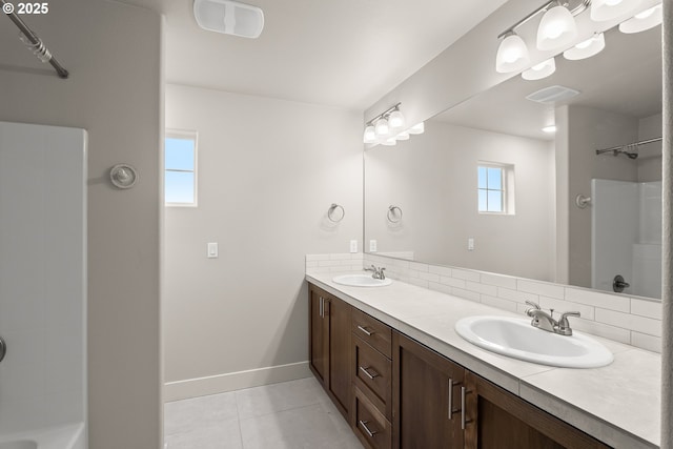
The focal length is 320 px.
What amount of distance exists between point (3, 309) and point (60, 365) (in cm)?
35

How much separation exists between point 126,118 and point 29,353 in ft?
3.99

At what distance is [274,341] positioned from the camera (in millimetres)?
2820

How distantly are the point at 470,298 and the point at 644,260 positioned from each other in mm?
878

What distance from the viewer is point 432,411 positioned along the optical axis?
1.30 m

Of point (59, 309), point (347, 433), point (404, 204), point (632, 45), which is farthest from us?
point (404, 204)

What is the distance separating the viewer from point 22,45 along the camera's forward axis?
1.53m

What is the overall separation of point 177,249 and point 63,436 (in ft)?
4.38

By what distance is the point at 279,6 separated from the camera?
1729 mm

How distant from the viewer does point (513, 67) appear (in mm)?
1620

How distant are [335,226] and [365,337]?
1.38 metres

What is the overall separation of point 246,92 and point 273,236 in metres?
1.26

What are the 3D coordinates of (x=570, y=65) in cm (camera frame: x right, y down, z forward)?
(104, -71, 142)

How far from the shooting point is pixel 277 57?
222 centimetres

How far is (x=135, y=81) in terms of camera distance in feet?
5.60

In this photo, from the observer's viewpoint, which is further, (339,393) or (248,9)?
(339,393)

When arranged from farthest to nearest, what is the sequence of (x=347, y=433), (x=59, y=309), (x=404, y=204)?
(x=404, y=204)
(x=347, y=433)
(x=59, y=309)

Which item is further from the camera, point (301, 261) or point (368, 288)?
point (301, 261)

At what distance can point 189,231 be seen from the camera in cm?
257

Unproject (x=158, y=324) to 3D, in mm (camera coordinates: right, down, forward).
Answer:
(-971, 544, 1735)

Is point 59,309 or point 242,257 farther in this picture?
point 242,257

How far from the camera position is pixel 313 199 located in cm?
297

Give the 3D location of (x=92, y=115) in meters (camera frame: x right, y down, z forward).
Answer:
(-1.25, -0.56, 1.62)
